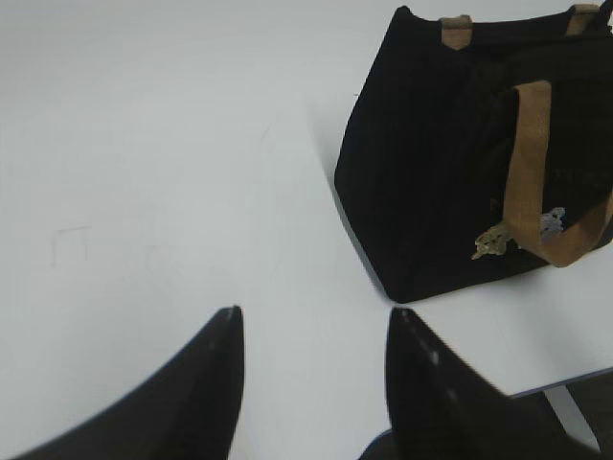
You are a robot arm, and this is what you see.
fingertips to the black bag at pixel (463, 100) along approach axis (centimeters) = 20
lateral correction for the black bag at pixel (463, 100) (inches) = right: 4
